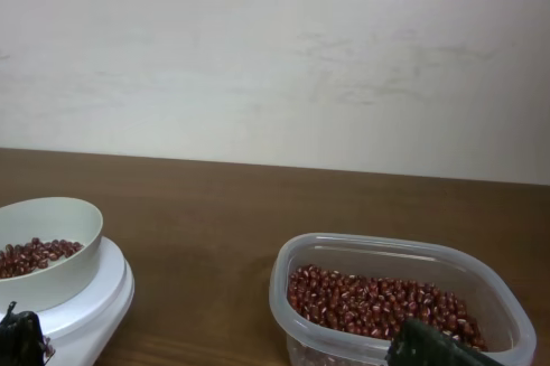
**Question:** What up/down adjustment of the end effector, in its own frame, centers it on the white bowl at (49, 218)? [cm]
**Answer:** 8.9 down

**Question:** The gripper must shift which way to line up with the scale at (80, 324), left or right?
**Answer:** left

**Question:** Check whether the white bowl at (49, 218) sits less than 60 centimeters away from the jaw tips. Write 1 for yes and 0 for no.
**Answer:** 1

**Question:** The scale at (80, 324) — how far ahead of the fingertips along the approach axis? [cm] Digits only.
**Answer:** 14.2

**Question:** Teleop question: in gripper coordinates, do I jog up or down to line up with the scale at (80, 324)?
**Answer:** down

